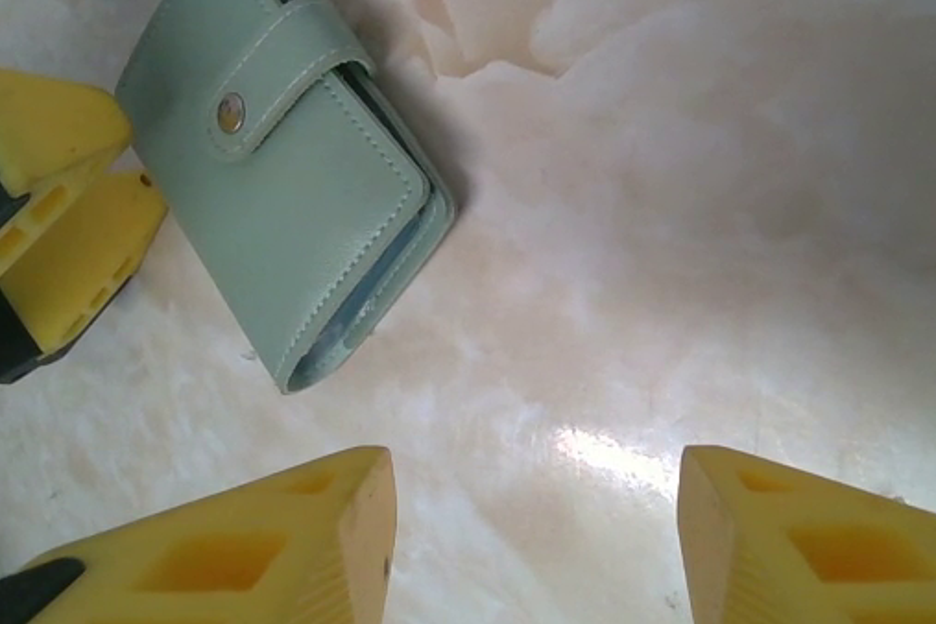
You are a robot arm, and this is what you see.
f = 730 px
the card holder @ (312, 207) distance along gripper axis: 0.086 m.
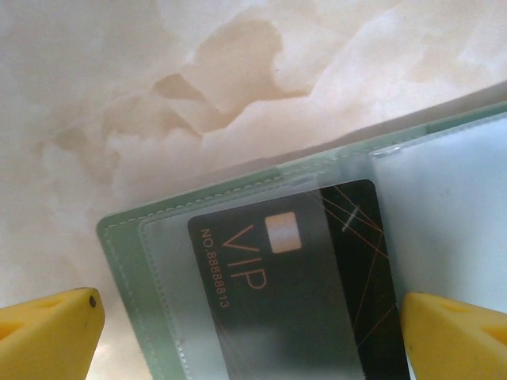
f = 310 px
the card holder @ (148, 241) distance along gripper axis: 0.013 m.
